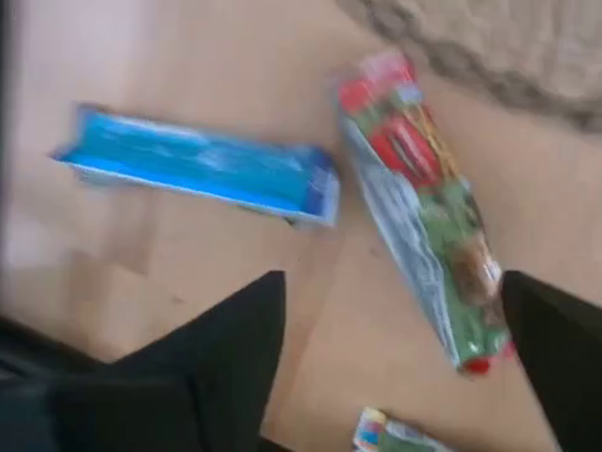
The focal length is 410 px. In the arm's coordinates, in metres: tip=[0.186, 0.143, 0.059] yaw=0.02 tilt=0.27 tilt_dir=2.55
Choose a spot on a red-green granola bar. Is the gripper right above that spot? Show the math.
Red-green granola bar: pixel (427, 215)
Spot straight below the gripper: (413, 244)
Gap right in the image ≈ 0.004 m
Gap up in the image ≈ 0.012 m
Image right, in the arm's axes = (cos(yaw), sin(yaw)) = (cos(0.02), sin(0.02)) = (1.000, 0.020)
Image up, in the arm's axes = (-sin(yaw), cos(yaw)) = (-0.020, 1.000)
Move = gap right × image right + gap up × image up = 0.004 × (1.000, 0.020) + 0.012 × (-0.020, 1.000) = (0.004, 0.012) m
New position = tip + move = (0.186, 0.143) + (0.004, 0.012) = (0.190, 0.155) m
Distance to move = √(0.004² + 0.012²) = 0.013 m
Lined up (within 0.02 m)? 0.013 < 0.02, so yes
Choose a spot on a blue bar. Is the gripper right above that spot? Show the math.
Blue bar: pixel (195, 163)
Spot straight below the gripper: (413, 244)
Gap right in the image ≈ -0.089 m
Gap up in the image ≈ 0.030 m
Image right, in the arm's axes = (cos(yaw), sin(yaw)) = (cos(0.02), sin(0.02)) = (1.000, 0.020)
Image up, in the arm's axes = (-sin(yaw), cos(yaw)) = (-0.020, 1.000)
Move = gap right × image right + gap up × image up = -0.089 × (1.000, 0.020) + 0.030 × (-0.020, 1.000) = (-0.090, 0.028) m
New position = tip + move = (0.186, 0.143) + (-0.090, 0.028) = (0.096, 0.171) m
Distance to move = √((-0.090)² + 0.028²) = 0.094 m
Lined up (within 0.02 m)? 0.094 ≥ 0.02, so no
